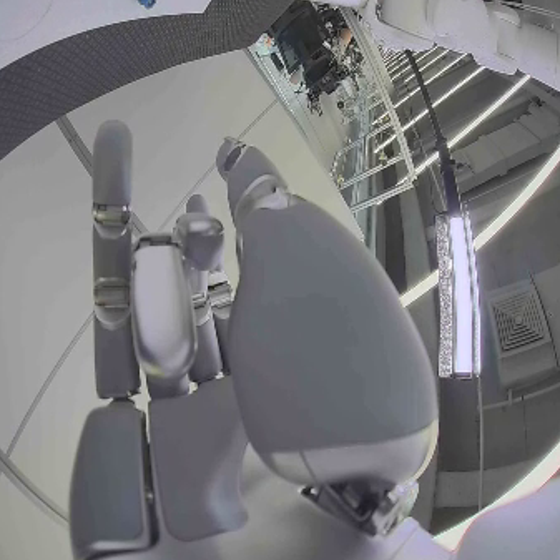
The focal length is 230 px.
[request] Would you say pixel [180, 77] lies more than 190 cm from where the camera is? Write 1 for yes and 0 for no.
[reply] 0
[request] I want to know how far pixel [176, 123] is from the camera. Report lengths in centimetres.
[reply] The depth is 105.3 cm.
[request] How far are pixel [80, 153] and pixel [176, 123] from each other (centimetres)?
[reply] Approximately 56.1 cm.
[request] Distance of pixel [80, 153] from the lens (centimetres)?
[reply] About 79.5 cm.
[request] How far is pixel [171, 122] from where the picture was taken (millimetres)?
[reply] About 1039 mm from the camera.
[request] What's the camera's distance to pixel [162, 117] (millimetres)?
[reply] 1011 mm or so.
